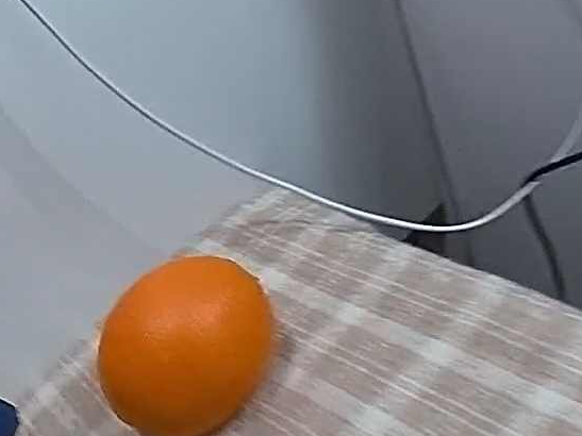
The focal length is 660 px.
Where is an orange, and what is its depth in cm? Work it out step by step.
Position in the image: (188, 337)
Edges: (129, 424), (242, 267)
Size in the image = sqrt((242 - 129)^2 + (424 - 267)^2) = 193 px
Actual size: about 7.2 cm
Distance = focal length * actual size / size in the image = 660 * 7.2 / 193 = 24.6 cm
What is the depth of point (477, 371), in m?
0.232
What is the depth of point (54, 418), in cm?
28.3
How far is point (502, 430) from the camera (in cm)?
21.2
